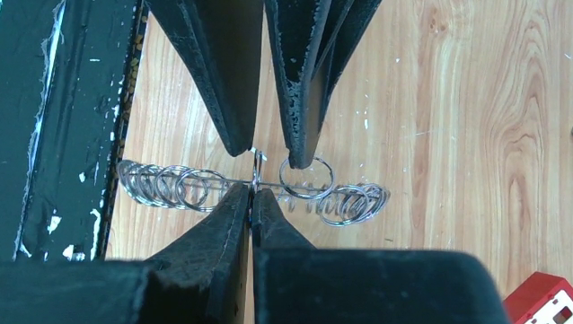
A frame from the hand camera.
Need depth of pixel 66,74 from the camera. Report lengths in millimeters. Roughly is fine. 327
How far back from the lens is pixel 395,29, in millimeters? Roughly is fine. 370
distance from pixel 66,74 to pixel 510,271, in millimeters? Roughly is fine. 434
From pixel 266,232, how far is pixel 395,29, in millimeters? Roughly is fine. 328
